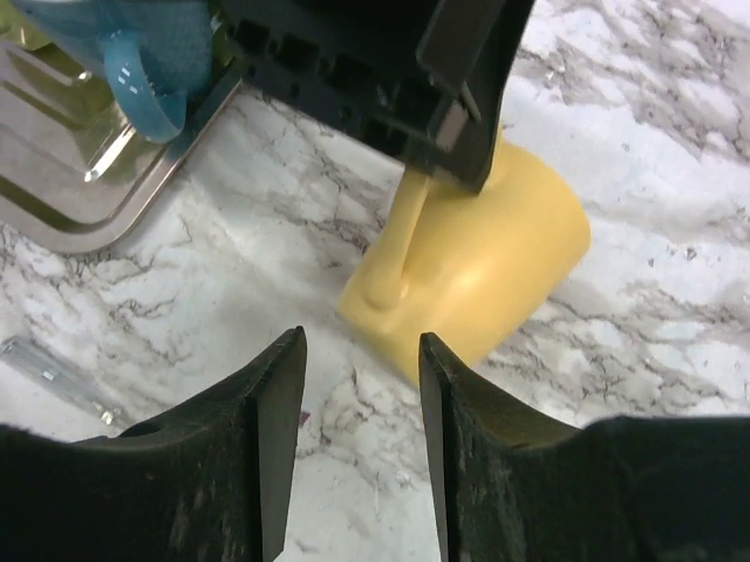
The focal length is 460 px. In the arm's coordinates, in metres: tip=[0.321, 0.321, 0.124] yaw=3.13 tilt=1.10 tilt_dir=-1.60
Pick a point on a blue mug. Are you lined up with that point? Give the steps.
Blue mug: at (149, 47)
Spot straight below the gripper: (364, 364)
Gap right in the image ~ -0.096 m
Gap up in the image ~ 0.137 m
Image right, in the arm's axes = (cos(yaw), sin(yaw)) = (cos(3.13), sin(3.13)) = (-1.000, 0.012)
Image up, in the arm's axes = (-sin(yaw), cos(yaw)) = (-0.012, -1.000)
Move = gap right * image right + gap up * image up = -0.096 * (-1.000, 0.012) + 0.137 * (-0.012, -1.000) = (0.094, -0.138) m
New position = tip + move = (0.321, 0.321) + (0.094, -0.138) = (0.415, 0.183) m
Distance to move = sqrt(0.094**2 + (-0.138)**2) = 0.167 m
Lined up (within 0.02 m)? 0.167 >= 0.02, so no
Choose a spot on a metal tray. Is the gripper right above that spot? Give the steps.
Metal tray: at (82, 176)
Spot straight below the gripper: (364, 364)
Gap right in the image ~ -0.163 m
Gap up in the image ~ 0.109 m
Image right, in the arm's axes = (cos(yaw), sin(yaw)) = (cos(3.13), sin(3.13)) = (-1.000, 0.012)
Image up, in the arm's axes = (-sin(yaw), cos(yaw)) = (-0.012, -1.000)
Move = gap right * image right + gap up * image up = -0.163 * (-1.000, 0.012) + 0.109 * (-0.012, -1.000) = (0.162, -0.111) m
New position = tip + move = (0.321, 0.321) + (0.162, -0.111) = (0.483, 0.210) m
Distance to move = sqrt(0.162**2 + (-0.111)**2) = 0.196 m
Lined up (within 0.02 m)? 0.196 >= 0.02, so no
